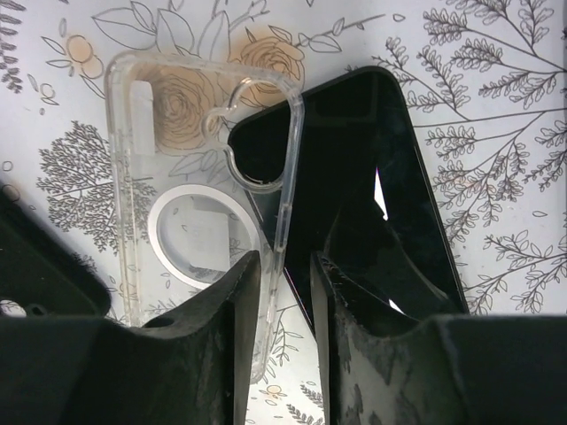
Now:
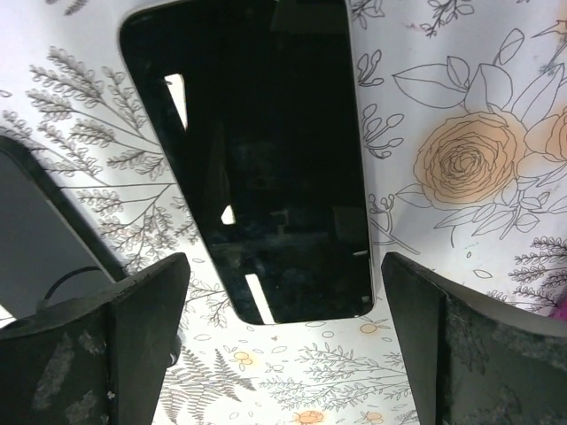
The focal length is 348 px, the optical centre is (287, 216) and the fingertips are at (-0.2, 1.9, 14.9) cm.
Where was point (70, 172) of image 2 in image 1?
[431, 106]
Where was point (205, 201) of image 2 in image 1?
out of view
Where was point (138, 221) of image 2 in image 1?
[485, 165]
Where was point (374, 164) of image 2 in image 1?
out of view
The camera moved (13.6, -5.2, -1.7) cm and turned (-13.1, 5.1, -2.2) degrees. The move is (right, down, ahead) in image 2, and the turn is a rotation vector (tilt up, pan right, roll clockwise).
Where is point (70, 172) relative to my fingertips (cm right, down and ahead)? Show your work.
Match in image 1: (431, 106)
Lens distortion: small
Without the rotation = (431, 106) rotated by (13.1, -5.1, 2.2) degrees = (414, 21)
Shift in x = 414 - 70 = 344 px
Pixels from centre = 414 - 287 = 127 px
Depth = (focal length · move right - pixels from centre · move ahead) / shift = (348 · 13.6 - 127 · (-1.7)) / 344 = (4732.8 - (-215.9)) / 344 = 4948.7 / 344 = 14.4 cm
Right of the camera = (x - centre x) · depth / focal length = (70 - 287) · 14.4 / 348 = -9.0 cm
Down from the camera = (y - centre y) · depth / focal length = (172 - 216) · 14.4 / 348 = -1.8 cm
Offset = (right, down, depth) - fingertips = (-9.0, -1.8, 14.4) - (-0.2, 1.9, 14.9) = (-8.8, -3.7, -0.5) cm
Would closing now pinch that exact spot? no
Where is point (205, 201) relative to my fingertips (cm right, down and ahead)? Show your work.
Match in image 1: out of view, so can't triangulate
Depth ≈ 13.6 cm
Right of the camera = (x - centre x) · depth / focal length = (205 - 287) · 13.6 / 348 = -3.2 cm
Down from the camera = (y - centre y) · depth / focal length = (201 - 216) · 13.6 / 348 = -0.6 cm
Offset = (right, down, depth) - fingertips = (-3.2, -0.6, 13.6) - (-0.2, 1.9, 14.9) = (-3.0, -2.5, -1.3) cm
Would closing now pinch that exact spot? no
